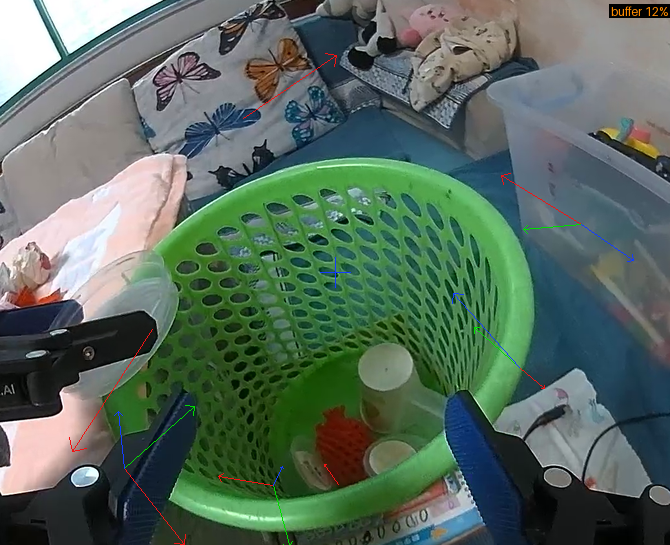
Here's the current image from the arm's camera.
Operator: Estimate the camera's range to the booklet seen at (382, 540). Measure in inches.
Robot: 12.6 inches
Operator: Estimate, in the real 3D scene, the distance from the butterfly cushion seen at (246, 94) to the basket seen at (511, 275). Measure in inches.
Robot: 43.3 inches
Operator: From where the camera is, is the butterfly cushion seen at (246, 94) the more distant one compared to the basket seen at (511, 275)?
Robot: yes
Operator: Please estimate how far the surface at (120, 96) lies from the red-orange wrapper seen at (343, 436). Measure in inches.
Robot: 46.5 inches
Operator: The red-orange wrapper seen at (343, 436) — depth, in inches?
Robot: 14.7 inches
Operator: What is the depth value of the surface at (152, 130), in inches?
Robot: 42.7 inches
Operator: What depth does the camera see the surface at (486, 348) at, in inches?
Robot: 9.0 inches
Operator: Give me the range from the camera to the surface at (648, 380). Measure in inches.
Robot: 14.5 inches
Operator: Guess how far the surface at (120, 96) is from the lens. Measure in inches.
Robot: 40.4 inches
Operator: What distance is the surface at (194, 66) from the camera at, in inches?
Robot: 40.8 inches
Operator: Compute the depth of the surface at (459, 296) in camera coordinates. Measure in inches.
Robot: 11.6 inches
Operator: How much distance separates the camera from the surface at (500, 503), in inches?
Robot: 2.9 inches
